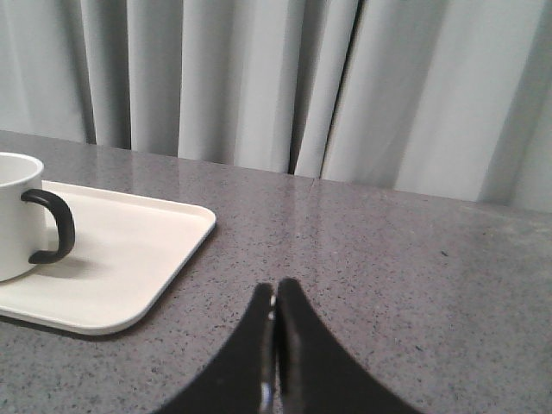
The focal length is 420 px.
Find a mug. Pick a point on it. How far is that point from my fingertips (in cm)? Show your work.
Where the fingertips would meet: pixel (284, 313), depth ~ 11.7 cm
Mug: pixel (23, 241), depth ~ 34.7 cm
Forward = object depth - fingertip depth = 34.7 - 11.7 = 23.0 cm
Right of the fingertips ~ -20.5 cm
Down from the fingertips ~ 0.4 cm
Straight-line distance = sqrt(forward**2 + right**2 + down**2) = sqrt(23.0**2 + (-20.5)**2 + 0.4**2) = 30.8 cm
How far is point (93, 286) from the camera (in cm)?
35.4
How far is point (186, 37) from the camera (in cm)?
62.3
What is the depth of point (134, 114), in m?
0.703
